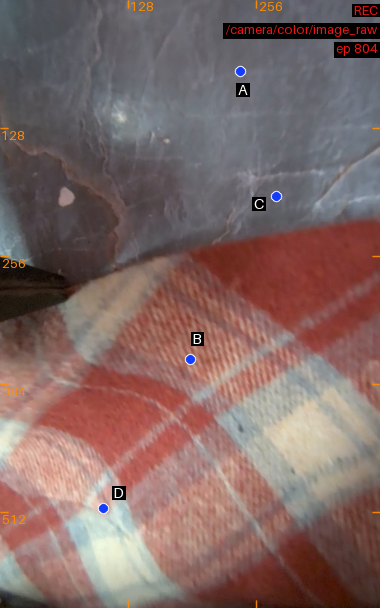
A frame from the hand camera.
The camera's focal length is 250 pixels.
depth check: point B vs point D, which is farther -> point D
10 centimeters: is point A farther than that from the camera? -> nope
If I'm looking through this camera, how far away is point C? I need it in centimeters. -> 7.3
